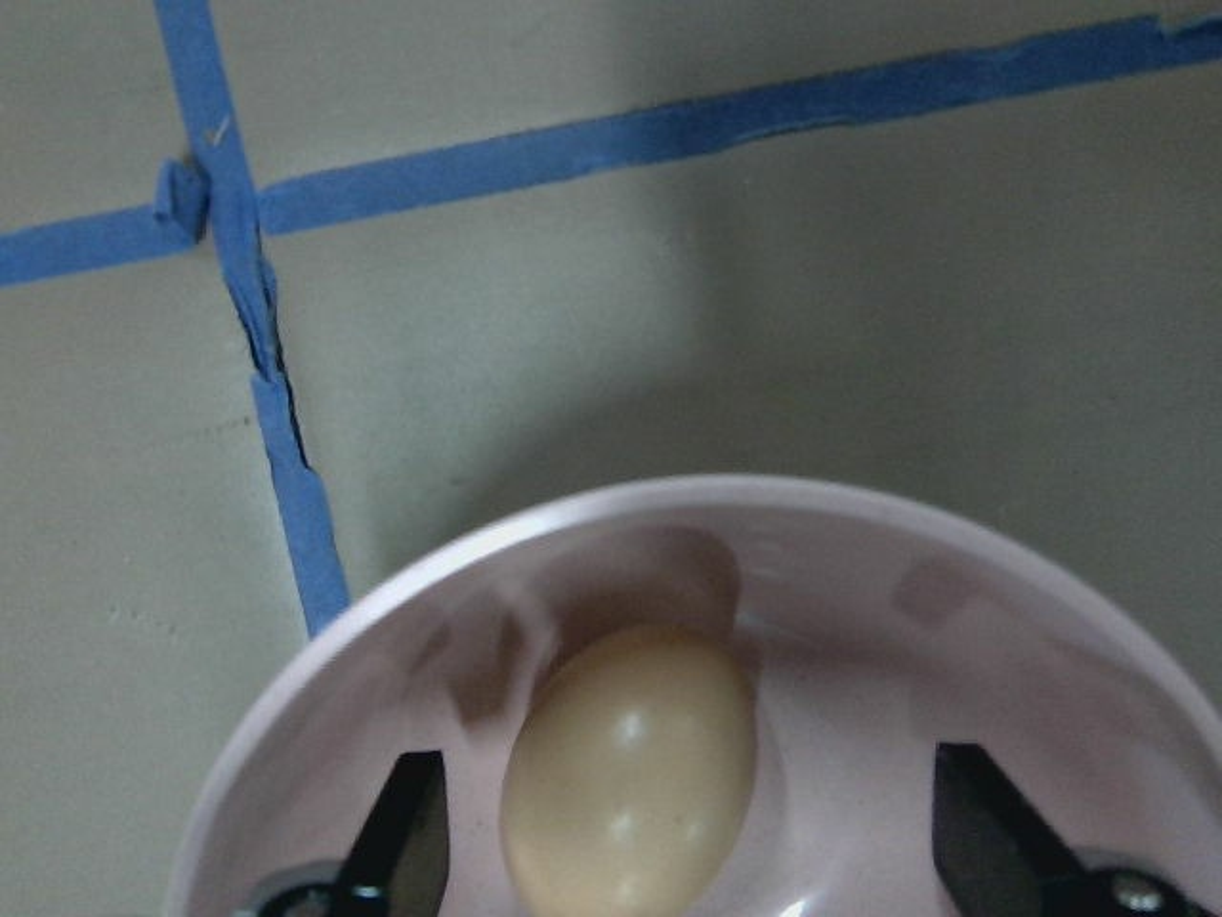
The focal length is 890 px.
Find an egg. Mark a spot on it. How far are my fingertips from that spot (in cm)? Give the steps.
Where the fingertips would meet: at (684, 779), depth: about 16.0 cm
Egg: at (631, 778), depth: about 14.3 cm
Ahead = object depth - fingertip depth = 14.3 - 16.0 = -1.7 cm
Right of the fingertips: about -1.0 cm
Down from the fingertips: about -0.6 cm
Distance = sqrt(ahead^2 + right^2 + down^2) = sqrt((-1.7)^2 + (-1.0)^2 + (-0.6)^2) = 2.1 cm
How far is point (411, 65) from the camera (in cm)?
16.3
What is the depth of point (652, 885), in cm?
14.4
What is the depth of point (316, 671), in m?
0.11
